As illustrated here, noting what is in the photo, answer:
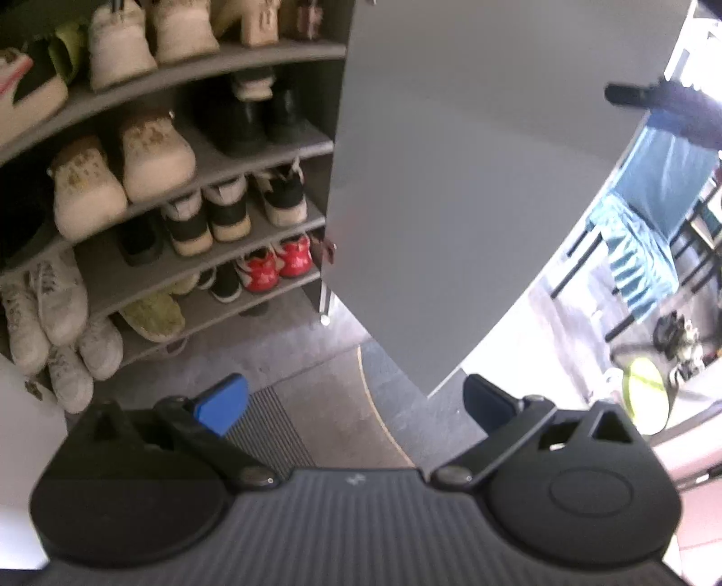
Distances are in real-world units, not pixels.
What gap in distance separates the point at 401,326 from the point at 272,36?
1.784 ft

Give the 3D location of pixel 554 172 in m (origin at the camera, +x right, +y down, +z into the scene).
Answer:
(0.202, -0.139, 0.291)

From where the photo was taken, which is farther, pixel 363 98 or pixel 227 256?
pixel 227 256

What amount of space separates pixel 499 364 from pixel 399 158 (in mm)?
743

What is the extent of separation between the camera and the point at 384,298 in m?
0.64

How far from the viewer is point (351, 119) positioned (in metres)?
0.47

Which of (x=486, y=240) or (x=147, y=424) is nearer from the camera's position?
(x=147, y=424)

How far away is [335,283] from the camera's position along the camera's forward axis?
0.76 m

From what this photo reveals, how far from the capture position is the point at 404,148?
1.413 ft

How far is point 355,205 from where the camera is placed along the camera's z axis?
573 mm

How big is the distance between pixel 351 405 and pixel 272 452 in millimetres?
231

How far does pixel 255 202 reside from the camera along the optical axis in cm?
62.7

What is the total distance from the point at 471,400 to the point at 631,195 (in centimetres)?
140.4

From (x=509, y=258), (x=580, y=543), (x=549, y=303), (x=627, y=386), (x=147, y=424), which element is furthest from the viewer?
(x=549, y=303)

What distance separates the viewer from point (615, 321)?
1.17m

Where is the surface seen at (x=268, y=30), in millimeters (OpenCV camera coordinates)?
(-122, -365, 323)

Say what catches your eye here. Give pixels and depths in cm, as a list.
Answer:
- dark doormat (271, 419): 75.0 cm

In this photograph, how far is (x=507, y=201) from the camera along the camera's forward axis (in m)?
0.35
